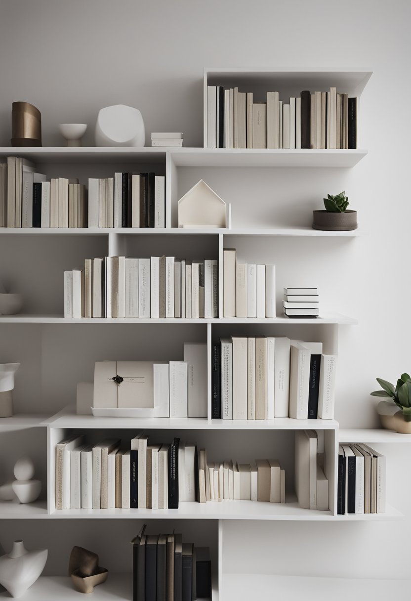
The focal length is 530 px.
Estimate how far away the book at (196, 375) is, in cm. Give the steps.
Opposite edges: (195, 343), (195, 417)
Actual size ≈ 29.5 cm
Apparent size = 417 - 343 = 74 px
Distance from the camera = focal length · actual size / apparent size = 530 · 29.5 / 74 = 211.3 cm
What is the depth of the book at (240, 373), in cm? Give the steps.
Opposite edges: (239, 336), (239, 420)
Actual size ≈ 32.2 cm
Apparent size = 420 - 336 = 84 px
Distance from the camera = focal length · actual size / apparent size = 530 · 32.2 / 84 = 203.2 cm
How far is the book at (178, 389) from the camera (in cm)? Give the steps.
Opposite edges: (178, 361), (177, 418)
Actual size ≈ 22.6 cm
Apparent size = √((178 - 177)² + (418 - 361)²) = 57 px
Distance from the camera = focal length · actual size / apparent size = 530 · 22.6 / 57 = 210.1 cm
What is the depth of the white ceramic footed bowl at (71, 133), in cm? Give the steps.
Opposite edges: (58, 127), (87, 127)
Actual size ≈ 11.4 cm
Apparent size = 87 - 58 = 29 px
Distance from the camera = focal length · actual size / apparent size = 530 · 11.4 / 29 = 208.3 cm
